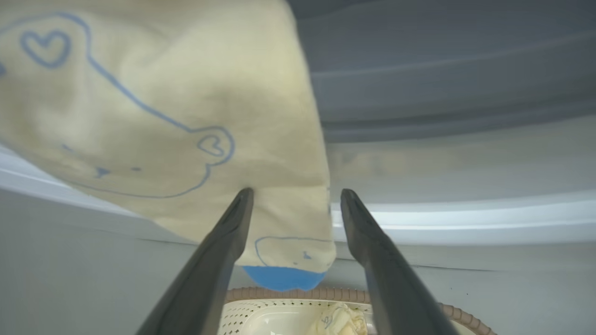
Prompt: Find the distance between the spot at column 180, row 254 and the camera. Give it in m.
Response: I'd estimate 0.354 m.

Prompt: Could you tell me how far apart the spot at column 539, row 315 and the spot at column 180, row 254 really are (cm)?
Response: The distance is about 53.7 cm.

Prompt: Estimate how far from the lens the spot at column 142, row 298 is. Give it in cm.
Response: Looks like 32.9 cm.

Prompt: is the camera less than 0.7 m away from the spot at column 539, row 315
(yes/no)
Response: Yes

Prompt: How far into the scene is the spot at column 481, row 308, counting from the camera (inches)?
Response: That's 12.3 in.

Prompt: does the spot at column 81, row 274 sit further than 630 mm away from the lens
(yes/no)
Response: No

